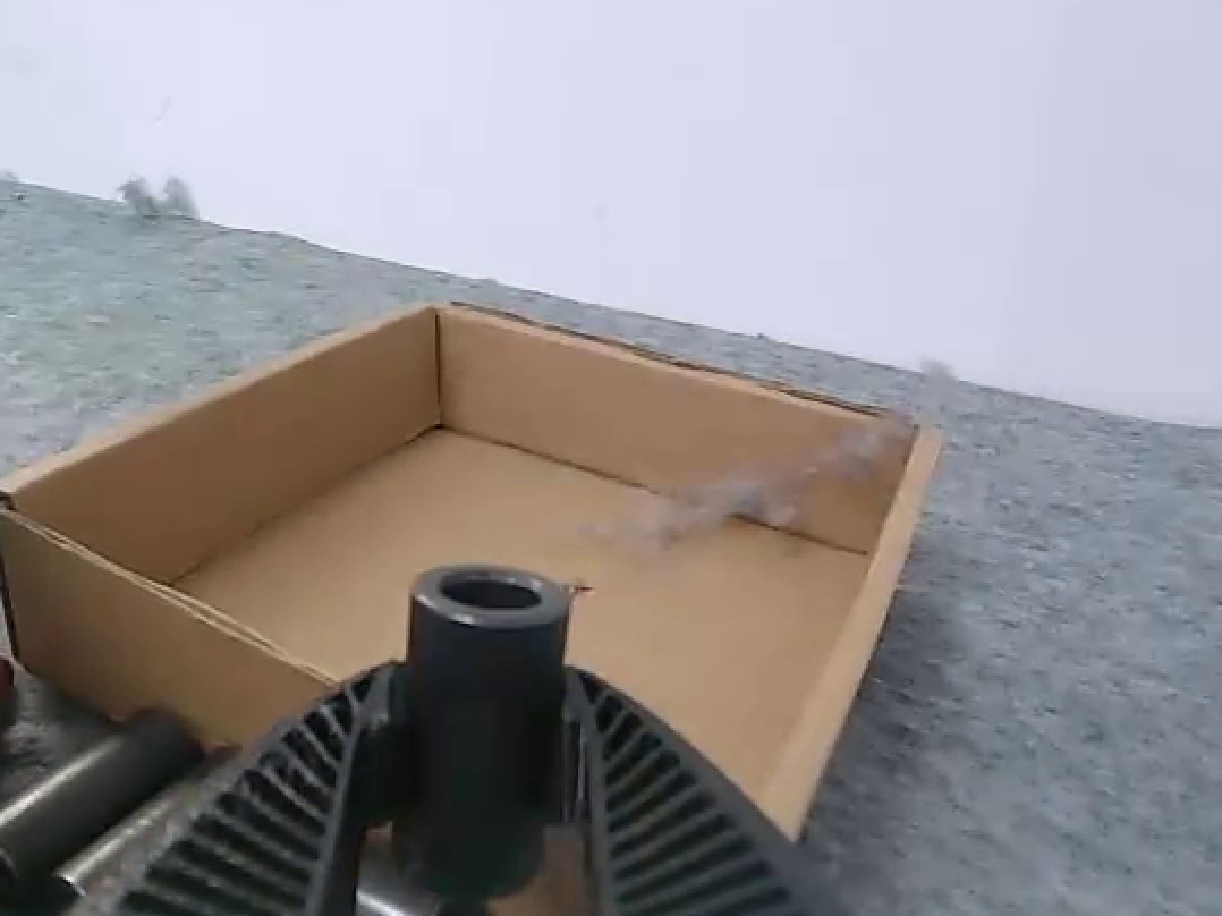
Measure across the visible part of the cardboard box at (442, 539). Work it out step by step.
True size: about 18.0 cm
Edges: (18, 472), (885, 610)
Size in pixels = sqrt((885 - 18)^2 + (610 - 472)^2) = 878 px
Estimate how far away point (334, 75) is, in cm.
47.6
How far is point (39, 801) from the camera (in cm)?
17.3
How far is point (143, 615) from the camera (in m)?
0.190
